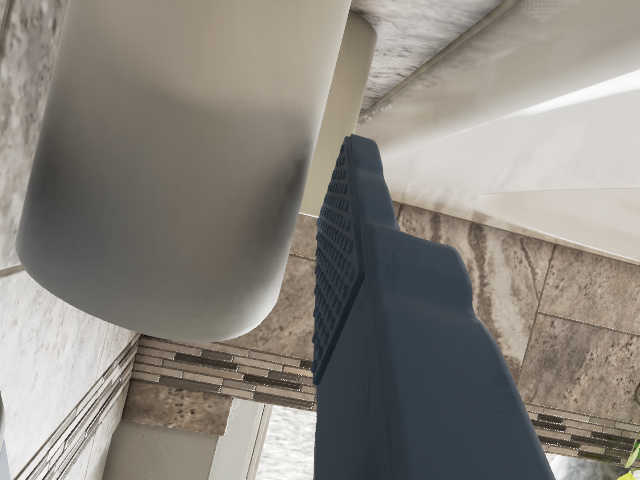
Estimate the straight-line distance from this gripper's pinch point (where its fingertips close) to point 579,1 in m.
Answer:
0.112

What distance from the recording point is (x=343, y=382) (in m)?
0.077

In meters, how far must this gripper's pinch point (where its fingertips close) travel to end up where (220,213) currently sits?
0.044

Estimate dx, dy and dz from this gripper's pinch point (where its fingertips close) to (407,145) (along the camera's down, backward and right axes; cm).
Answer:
(-5.1, -20.0, 6.2)

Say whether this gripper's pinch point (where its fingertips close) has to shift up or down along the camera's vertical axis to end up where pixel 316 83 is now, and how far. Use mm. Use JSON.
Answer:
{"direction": "up", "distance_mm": 24}

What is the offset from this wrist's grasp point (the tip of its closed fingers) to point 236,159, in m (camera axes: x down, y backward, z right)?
(0.000, 0.033, -0.023)

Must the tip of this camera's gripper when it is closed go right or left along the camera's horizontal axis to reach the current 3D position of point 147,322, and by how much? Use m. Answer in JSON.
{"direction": "left", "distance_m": 0.042}

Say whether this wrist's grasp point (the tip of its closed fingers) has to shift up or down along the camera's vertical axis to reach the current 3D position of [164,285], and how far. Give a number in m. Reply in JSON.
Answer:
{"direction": "down", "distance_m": 0.029}

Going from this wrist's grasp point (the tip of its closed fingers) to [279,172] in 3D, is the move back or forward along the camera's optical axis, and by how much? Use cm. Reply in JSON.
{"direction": "back", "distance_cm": 2.3}

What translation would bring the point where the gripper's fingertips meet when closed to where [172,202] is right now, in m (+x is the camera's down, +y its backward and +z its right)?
(0.010, 0.038, -0.036)

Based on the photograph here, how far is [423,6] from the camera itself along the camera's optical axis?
233 millimetres

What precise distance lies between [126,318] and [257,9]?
0.077 m

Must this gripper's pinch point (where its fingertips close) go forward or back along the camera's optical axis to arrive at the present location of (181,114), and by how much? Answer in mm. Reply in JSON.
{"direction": "back", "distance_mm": 40}

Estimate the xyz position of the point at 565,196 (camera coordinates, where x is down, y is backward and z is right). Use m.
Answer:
(-0.071, -0.753, 0.400)

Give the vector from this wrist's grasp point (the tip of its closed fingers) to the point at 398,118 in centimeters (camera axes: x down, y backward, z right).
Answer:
(-7.5, -21.3, 5.8)

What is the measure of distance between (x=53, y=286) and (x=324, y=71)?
0.287 feet

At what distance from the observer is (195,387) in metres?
0.845

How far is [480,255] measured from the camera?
910 millimetres

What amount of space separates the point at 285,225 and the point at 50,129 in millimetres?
62

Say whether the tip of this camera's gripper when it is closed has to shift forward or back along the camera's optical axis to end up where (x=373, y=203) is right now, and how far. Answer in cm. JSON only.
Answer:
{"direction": "back", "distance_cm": 4.3}
